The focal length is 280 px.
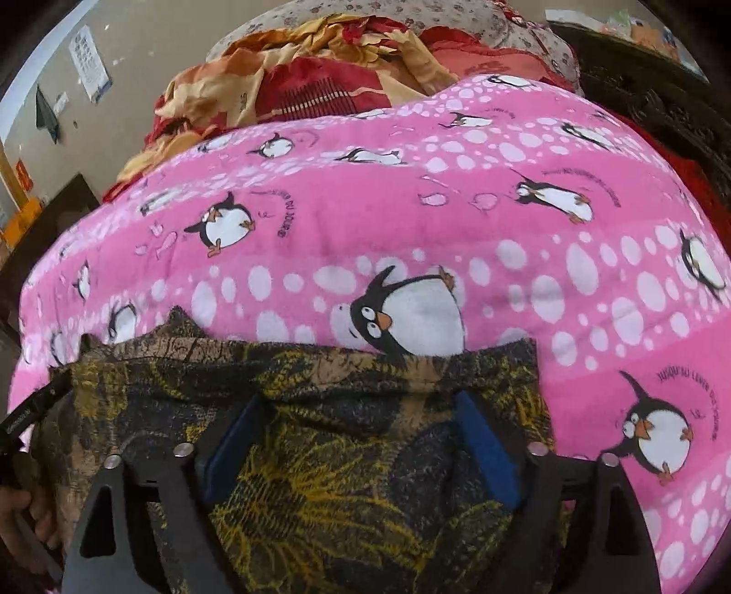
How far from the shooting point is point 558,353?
0.098 m

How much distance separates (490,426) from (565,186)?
14.4cm

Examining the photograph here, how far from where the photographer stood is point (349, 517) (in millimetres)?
76

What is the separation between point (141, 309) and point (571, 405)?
22.7 centimetres

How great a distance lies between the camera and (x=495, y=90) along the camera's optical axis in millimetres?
203

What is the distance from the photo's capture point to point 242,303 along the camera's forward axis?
0.383 ft

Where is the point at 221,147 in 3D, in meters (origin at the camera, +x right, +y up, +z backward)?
(-0.165, 0.197, -0.259)

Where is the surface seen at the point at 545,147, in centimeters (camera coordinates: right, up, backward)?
(13.1, 11.9, -14.1)

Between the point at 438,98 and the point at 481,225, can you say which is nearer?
the point at 481,225

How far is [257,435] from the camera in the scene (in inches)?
3.65

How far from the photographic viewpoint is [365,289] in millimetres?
119

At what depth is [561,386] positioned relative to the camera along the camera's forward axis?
0.092 m

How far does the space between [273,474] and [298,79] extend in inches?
25.03

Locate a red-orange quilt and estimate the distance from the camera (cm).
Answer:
(292, 78), 41.2 cm

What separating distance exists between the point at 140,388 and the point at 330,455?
10.3 cm

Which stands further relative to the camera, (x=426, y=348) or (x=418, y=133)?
(x=418, y=133)

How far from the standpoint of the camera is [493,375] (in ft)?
0.324

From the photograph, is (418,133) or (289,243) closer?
(289,243)
